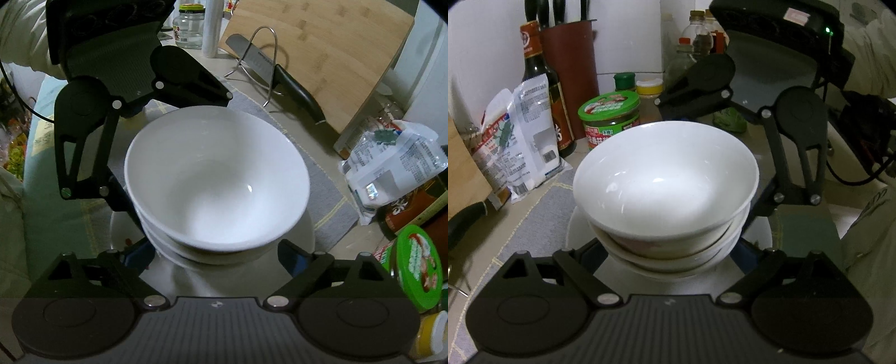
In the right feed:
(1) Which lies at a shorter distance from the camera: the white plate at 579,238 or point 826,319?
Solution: point 826,319
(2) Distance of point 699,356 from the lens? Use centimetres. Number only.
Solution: 3.7
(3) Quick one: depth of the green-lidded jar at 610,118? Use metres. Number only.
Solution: 0.278
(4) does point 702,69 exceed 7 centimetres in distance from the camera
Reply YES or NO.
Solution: YES
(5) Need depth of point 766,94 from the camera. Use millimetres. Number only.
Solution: 134
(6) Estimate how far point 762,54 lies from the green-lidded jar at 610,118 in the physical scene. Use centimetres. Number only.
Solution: 21.7
